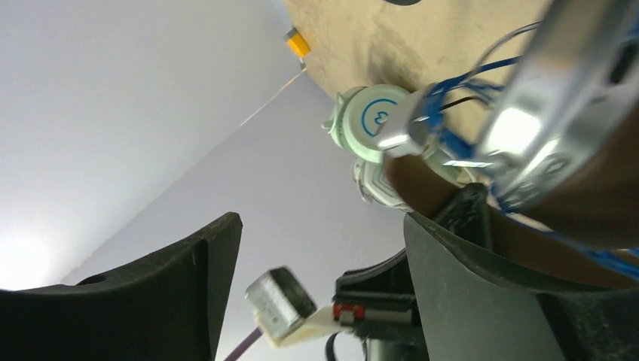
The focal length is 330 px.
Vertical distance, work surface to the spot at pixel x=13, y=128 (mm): 423
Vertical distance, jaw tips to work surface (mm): 183
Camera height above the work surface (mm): 178
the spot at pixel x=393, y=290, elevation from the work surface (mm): 182
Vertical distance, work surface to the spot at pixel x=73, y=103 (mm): 349
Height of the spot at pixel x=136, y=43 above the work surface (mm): 223
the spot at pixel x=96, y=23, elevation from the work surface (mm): 238
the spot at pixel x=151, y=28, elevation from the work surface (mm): 192
